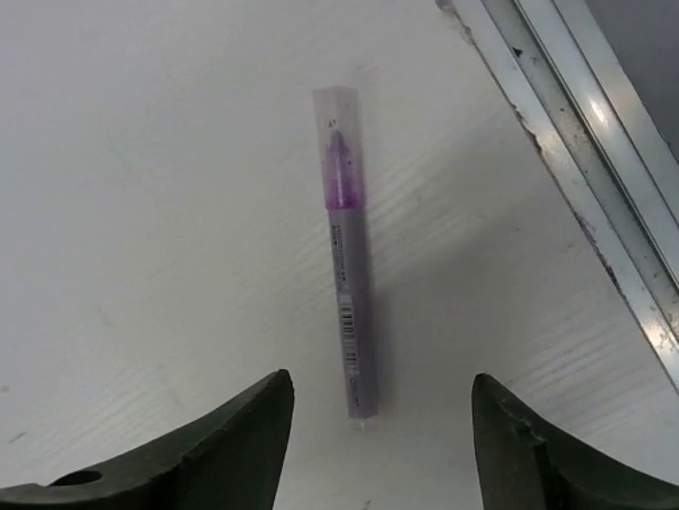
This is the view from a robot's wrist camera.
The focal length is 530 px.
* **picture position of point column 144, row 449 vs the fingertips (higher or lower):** lower
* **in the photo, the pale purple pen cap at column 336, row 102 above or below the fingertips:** above
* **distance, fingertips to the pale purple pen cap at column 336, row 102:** 0.098 m
